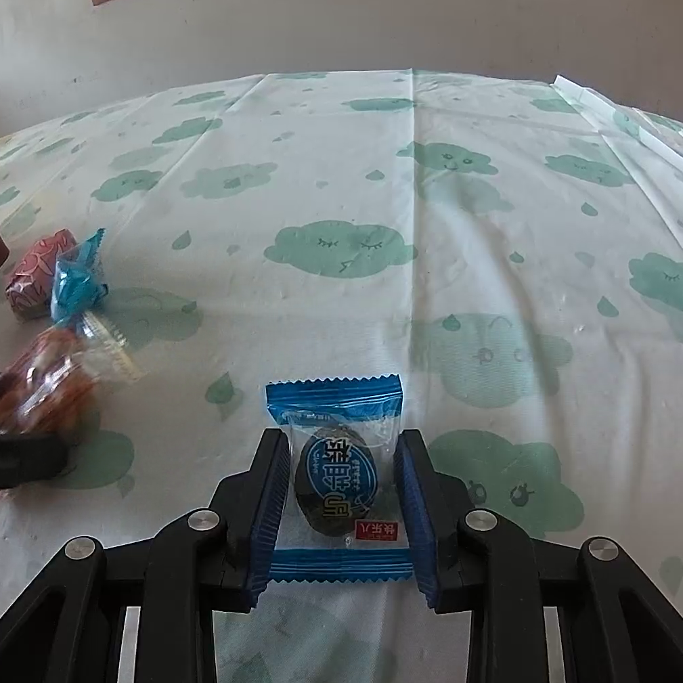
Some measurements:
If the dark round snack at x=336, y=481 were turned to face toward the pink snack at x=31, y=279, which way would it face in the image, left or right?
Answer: left
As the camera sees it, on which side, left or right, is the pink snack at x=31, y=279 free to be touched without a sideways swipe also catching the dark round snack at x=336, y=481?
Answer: left
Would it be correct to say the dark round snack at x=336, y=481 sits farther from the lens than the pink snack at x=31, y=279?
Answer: no
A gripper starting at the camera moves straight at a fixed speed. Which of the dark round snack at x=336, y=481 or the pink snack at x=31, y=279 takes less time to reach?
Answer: the dark round snack
